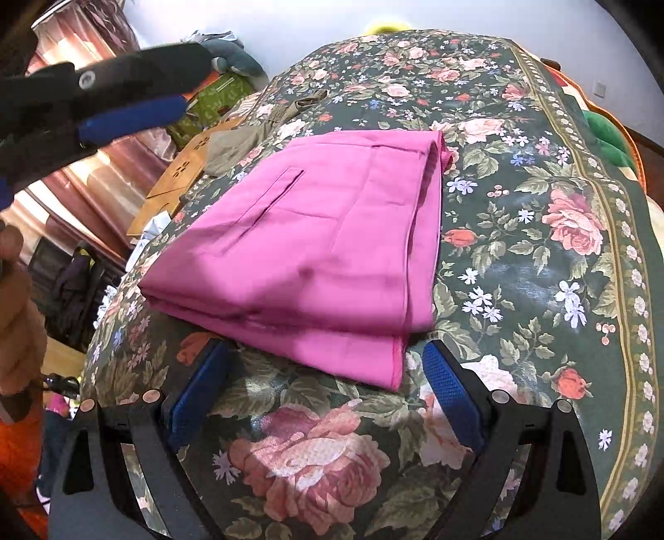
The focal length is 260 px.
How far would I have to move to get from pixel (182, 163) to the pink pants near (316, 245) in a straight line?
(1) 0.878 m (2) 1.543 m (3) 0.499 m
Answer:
(1)
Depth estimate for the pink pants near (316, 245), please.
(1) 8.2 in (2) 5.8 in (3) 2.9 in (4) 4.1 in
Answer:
(2)
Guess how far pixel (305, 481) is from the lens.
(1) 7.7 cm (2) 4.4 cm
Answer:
(1)
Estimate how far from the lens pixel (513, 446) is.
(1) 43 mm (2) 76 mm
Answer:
(1)
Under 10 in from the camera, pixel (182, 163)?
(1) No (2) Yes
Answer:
(1)
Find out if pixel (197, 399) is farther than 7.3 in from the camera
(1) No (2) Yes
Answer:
(1)
